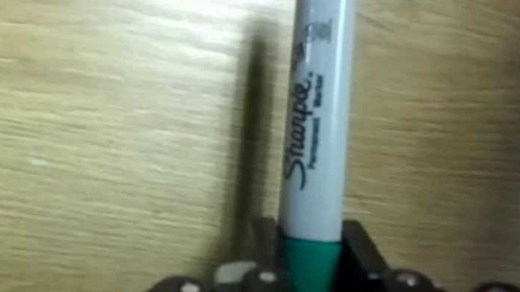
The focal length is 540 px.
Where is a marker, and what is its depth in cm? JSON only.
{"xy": [322, 50], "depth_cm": 14.9}
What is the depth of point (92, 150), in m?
0.20
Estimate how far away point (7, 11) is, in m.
0.19
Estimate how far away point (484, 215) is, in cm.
22.8
